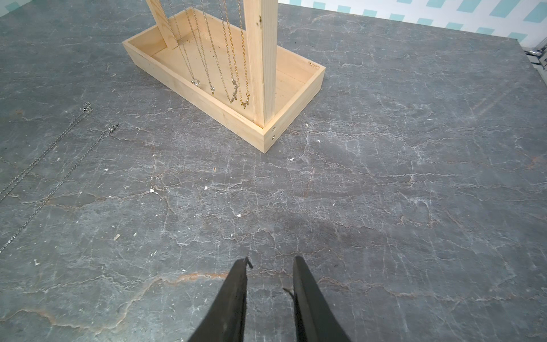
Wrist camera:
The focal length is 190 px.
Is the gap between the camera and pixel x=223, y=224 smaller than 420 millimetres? Yes
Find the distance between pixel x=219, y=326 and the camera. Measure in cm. 6.1
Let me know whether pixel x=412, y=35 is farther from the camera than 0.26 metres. Yes
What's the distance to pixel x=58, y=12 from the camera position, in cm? 45.1
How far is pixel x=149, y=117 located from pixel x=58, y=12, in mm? 445
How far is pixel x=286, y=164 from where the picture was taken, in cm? 25.3
